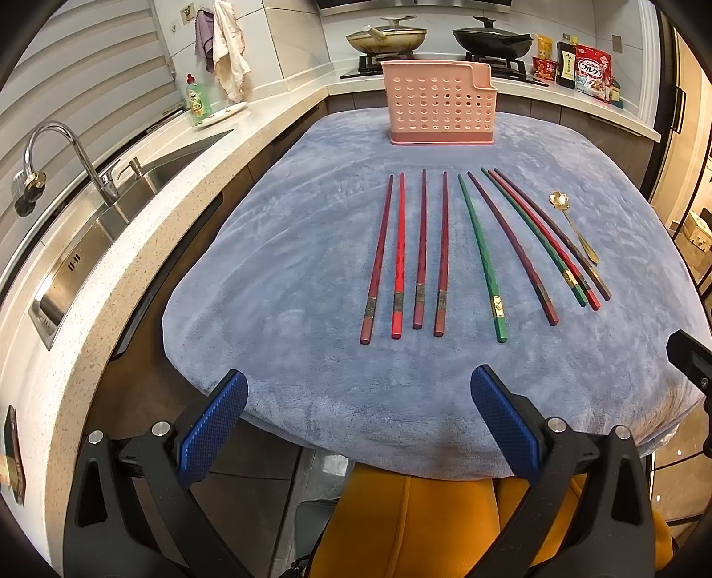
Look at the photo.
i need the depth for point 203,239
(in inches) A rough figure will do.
About 14 inches.
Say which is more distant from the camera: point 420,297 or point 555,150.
Point 555,150.
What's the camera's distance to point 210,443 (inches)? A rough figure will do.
About 3 inches.
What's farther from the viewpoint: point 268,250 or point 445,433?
Point 268,250.
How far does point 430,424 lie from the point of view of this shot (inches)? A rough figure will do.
About 6 inches.
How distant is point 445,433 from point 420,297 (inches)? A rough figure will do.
About 4 inches.
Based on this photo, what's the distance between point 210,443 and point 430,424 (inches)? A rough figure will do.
About 5 inches.
